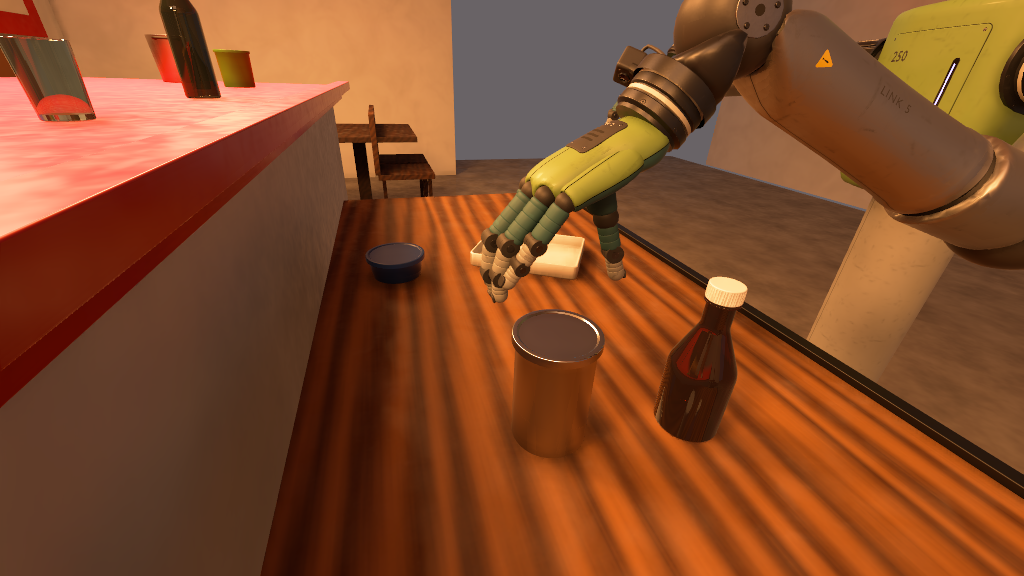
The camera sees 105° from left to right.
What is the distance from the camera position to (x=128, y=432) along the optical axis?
34.6cm

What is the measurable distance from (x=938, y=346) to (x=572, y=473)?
2835mm

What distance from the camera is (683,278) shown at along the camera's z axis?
80.8 cm

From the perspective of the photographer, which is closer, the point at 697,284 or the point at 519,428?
the point at 519,428

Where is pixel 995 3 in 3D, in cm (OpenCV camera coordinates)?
(67.5, -39.7, 55.7)

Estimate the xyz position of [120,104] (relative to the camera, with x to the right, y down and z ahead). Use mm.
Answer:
(-792, -371, 808)

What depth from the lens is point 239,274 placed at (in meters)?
0.632

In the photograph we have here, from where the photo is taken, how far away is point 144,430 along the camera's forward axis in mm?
367

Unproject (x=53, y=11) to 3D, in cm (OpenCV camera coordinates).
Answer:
(-417.9, -252.0, 363.8)

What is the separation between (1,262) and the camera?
14.4 cm

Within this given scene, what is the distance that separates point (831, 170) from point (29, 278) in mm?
6407

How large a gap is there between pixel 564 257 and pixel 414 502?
1.983 feet

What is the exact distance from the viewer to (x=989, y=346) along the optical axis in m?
2.162

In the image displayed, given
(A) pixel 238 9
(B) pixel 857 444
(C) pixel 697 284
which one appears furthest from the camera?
(A) pixel 238 9

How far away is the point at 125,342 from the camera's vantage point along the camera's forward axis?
35.5cm

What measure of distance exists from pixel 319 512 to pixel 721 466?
393mm

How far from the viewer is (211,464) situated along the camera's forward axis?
18.90 inches

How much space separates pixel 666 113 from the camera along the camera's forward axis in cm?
27.4

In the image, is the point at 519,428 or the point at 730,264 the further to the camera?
the point at 730,264

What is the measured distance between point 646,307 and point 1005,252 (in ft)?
1.339

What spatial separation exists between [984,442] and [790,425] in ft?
6.327

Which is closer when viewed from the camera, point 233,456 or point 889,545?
point 889,545

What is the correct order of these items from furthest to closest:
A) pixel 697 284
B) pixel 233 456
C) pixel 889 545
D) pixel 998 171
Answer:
1. pixel 697 284
2. pixel 233 456
3. pixel 889 545
4. pixel 998 171
